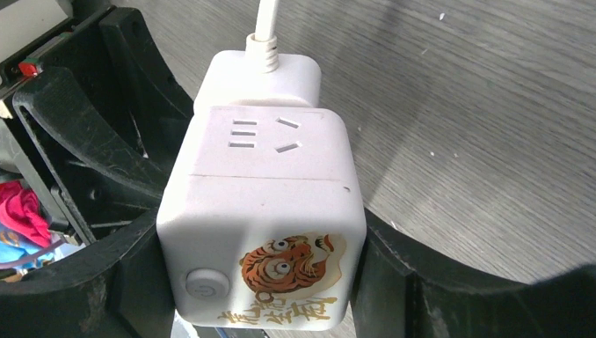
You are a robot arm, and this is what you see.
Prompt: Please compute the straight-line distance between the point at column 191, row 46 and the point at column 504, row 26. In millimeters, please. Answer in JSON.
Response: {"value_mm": 243}

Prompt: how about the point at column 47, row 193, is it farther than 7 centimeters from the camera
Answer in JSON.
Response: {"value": true}

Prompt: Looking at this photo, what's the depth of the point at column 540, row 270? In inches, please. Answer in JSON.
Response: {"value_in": 7.0}

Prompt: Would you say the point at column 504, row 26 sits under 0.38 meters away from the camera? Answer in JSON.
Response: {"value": true}

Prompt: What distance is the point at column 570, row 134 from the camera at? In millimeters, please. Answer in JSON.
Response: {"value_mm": 159}

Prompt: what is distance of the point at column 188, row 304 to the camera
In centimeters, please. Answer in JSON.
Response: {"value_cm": 11.5}

